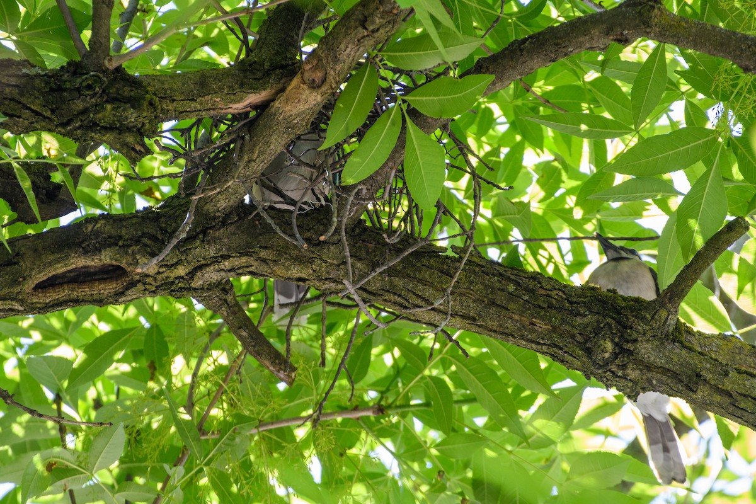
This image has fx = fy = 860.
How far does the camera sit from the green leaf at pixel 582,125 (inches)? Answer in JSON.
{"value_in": 35}
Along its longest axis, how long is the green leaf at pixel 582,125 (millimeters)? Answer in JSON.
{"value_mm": 115}
